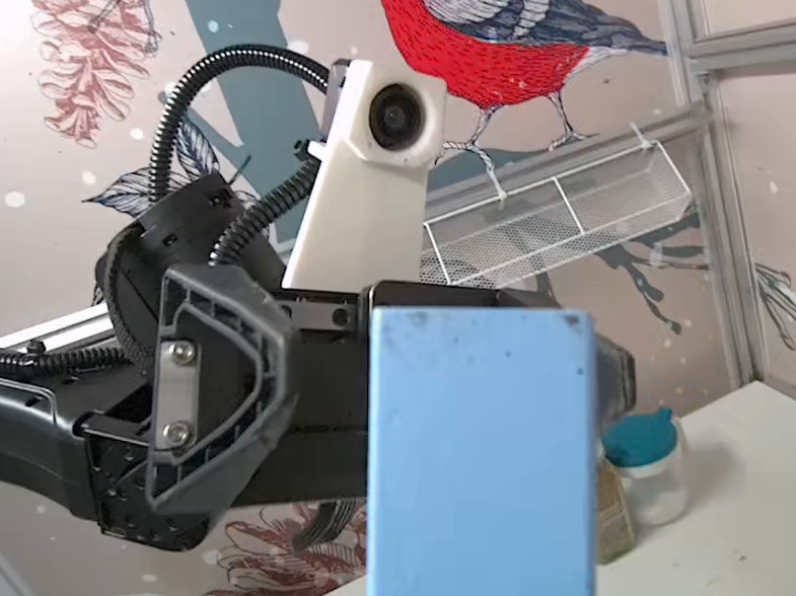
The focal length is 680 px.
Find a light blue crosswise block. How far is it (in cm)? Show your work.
Location: (483, 378)
Endpoints: (368, 571), (593, 573)
Size in the image = sqrt((593 - 368)^2 + (573 - 571)^2) = 225 px
Actual size: about 2.8 cm
Depth = focal length * actual size / size in the image = 680 * 2.8 / 225 = 8.5 cm
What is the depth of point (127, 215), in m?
0.708
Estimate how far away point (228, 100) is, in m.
0.711
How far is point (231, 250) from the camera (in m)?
0.287
